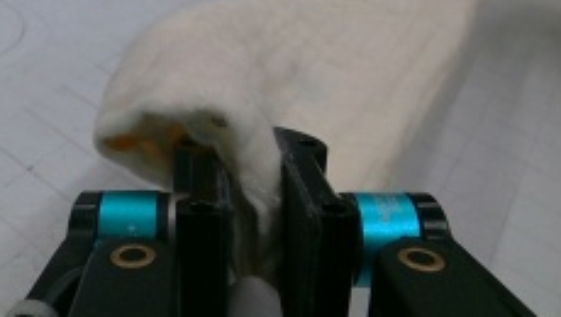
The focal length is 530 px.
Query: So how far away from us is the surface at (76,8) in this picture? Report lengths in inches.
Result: 9.7in.
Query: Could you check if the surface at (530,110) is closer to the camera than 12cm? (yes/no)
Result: No
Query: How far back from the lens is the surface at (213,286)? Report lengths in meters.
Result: 0.079m from the camera.
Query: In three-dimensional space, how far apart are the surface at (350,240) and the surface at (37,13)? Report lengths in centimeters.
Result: Roughly 21.8cm.
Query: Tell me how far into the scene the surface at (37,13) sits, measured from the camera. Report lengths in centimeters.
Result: 23.8cm from the camera.
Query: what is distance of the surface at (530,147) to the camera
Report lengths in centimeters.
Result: The depth is 25.1cm.
